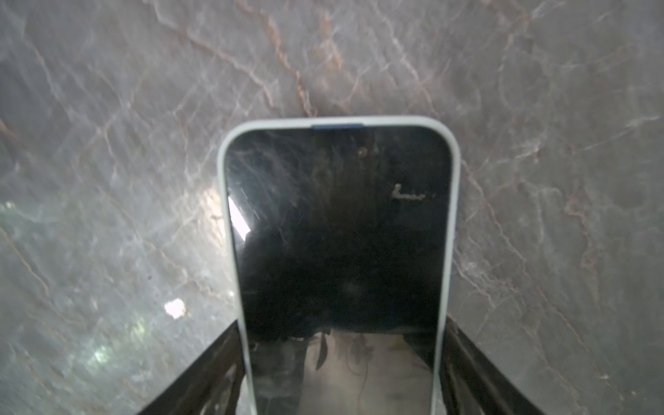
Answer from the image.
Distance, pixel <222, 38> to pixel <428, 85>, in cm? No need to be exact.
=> I get 8 cm.
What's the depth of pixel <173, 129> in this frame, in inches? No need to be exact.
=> The camera is 4 in from pixel <173, 129>.
